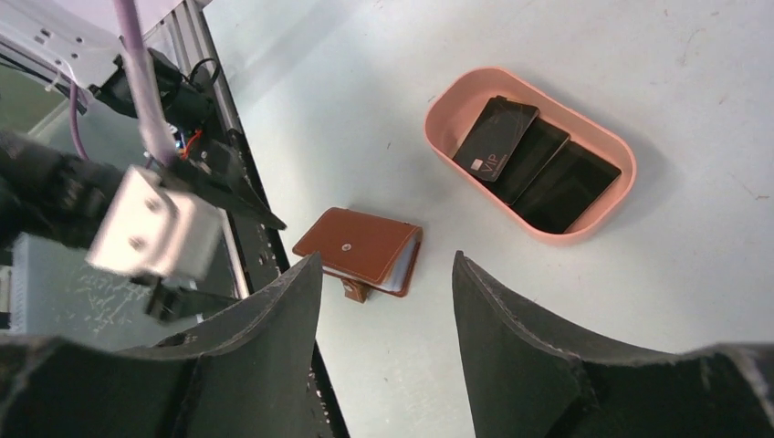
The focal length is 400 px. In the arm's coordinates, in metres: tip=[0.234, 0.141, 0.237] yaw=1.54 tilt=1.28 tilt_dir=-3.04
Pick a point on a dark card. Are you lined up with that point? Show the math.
Dark card: at (507, 118)
Going straight down, the gripper lands at: (489, 321)
Offset right in the picture ≈ 0.036 m
Offset up in the picture ≈ 0.190 m
Picture right, in the arm's axes = (cos(yaw), sin(yaw)) = (cos(1.54), sin(1.54)) = (0.031, 1.000)
Picture up, in the arm's axes = (-sin(yaw), cos(yaw)) = (-1.000, 0.031)
Move = offset right × picture right + offset up × picture up = 0.036 × (0.031, 1.000) + 0.190 × (-1.000, 0.031) = (-0.189, 0.042) m
Goal = tip + move = (0.234, 0.141) + (-0.189, 0.042) = (0.045, 0.183) m
Distance to move = √((-0.189)² + 0.042²) = 0.194 m
Lined up (within 0.02 m)? 0.194 ≥ 0.02, so no
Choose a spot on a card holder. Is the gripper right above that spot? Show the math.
Card holder: at (366, 244)
Going straight down, the gripper lands at: (489, 321)
Offset right in the picture ≈ -0.103 m
Offset up in the picture ≈ 0.072 m
Picture right, in the arm's axes = (cos(yaw), sin(yaw)) = (cos(1.54), sin(1.54)) = (0.031, 1.000)
Picture up, in the arm's axes = (-sin(yaw), cos(yaw)) = (-1.000, 0.031)
Move = offset right × picture right + offset up × picture up = -0.103 × (0.031, 1.000) + 0.072 × (-1.000, 0.031) = (-0.075, -0.101) m
Goal = tip + move = (0.234, 0.141) + (-0.075, -0.101) = (0.159, 0.040) m
Distance to move = √((-0.075)² + (-0.101)²) = 0.126 m
Lined up (within 0.02 m)? 0.126 ≥ 0.02, so no
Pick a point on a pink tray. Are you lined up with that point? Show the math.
Pink tray: at (487, 82)
Going straight down, the gripper lands at: (489, 321)
Offset right in the picture ≈ 0.023 m
Offset up in the picture ≈ 0.228 m
Picture right, in the arm's axes = (cos(yaw), sin(yaw)) = (cos(1.54), sin(1.54)) = (0.031, 1.000)
Picture up, in the arm's axes = (-sin(yaw), cos(yaw)) = (-1.000, 0.031)
Move = offset right × picture right + offset up × picture up = 0.023 × (0.031, 1.000) + 0.228 × (-1.000, 0.031) = (-0.227, 0.030) m
Goal = tip + move = (0.234, 0.141) + (-0.227, 0.030) = (0.007, 0.171) m
Distance to move = √((-0.227)² + 0.030²) = 0.229 m
Lined up (within 0.02 m)? 0.229 ≥ 0.02, so no
